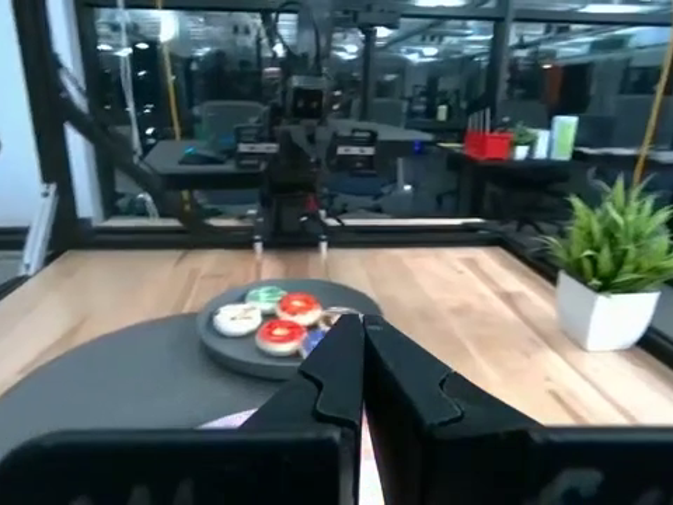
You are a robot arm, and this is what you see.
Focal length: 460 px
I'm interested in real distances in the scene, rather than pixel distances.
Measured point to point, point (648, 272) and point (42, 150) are 76.9 centimetres apart.
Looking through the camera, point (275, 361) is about 42.6 centimetres away.
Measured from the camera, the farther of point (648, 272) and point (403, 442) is point (648, 272).
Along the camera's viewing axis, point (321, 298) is 54.4 centimetres out.
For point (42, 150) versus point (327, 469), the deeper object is point (42, 150).
